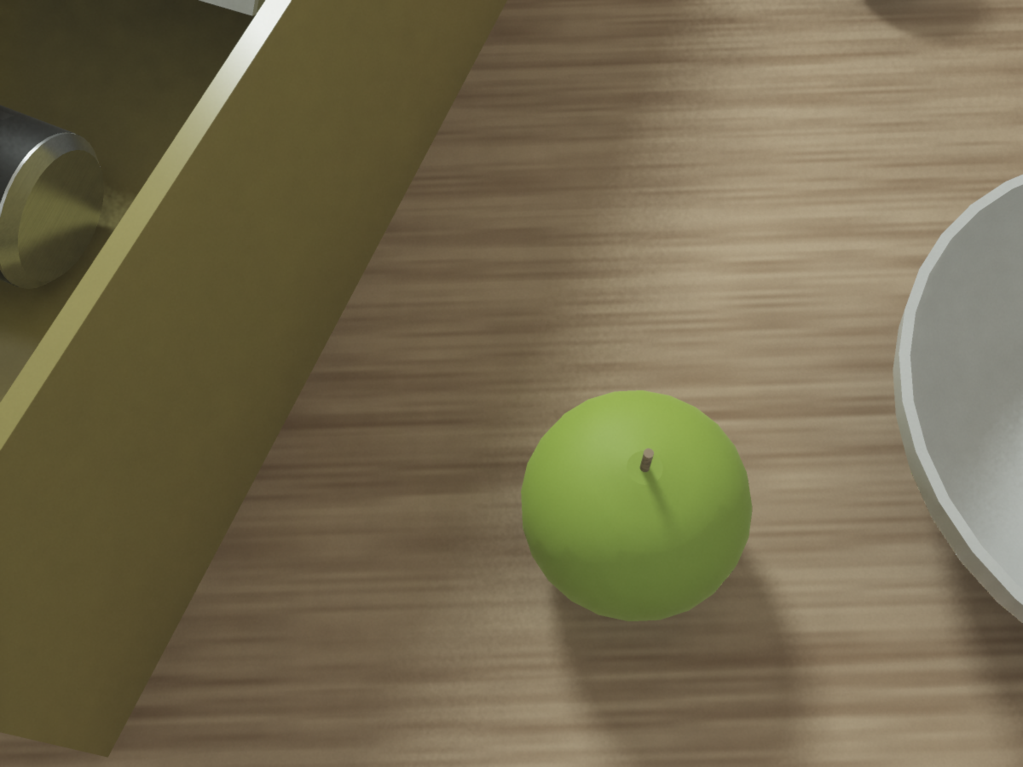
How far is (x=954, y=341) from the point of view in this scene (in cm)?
31.5

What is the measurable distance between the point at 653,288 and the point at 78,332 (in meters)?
0.196

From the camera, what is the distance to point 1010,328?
1.065ft

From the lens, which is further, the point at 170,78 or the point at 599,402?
the point at 170,78

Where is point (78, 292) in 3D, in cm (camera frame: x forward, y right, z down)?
(20.9, -9.0, -1.9)

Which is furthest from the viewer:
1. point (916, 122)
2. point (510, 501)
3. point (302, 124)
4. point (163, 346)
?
point (916, 122)

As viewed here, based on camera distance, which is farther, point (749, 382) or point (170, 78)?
point (170, 78)

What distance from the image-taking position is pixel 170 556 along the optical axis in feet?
0.919

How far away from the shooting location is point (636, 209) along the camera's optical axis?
35.8 centimetres

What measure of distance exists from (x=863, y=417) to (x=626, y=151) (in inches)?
5.03

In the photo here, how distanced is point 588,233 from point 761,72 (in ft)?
0.325

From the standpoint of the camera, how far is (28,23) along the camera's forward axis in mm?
399

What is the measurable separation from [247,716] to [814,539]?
175 mm

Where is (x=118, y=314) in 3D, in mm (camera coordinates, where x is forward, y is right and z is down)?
(217, -85, -15)

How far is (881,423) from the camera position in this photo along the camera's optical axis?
0.321 m

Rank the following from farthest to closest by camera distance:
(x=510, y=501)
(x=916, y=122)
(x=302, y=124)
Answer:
(x=916, y=122) > (x=510, y=501) > (x=302, y=124)

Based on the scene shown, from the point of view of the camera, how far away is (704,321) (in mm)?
339

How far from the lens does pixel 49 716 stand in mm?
245

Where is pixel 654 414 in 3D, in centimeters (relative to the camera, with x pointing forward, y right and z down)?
(26.5, 3.7, 0.8)

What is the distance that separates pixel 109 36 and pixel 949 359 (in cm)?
33.1

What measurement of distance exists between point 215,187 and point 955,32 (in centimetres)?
29.9

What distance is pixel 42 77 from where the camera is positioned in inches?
15.24

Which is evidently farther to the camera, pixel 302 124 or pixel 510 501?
pixel 510 501
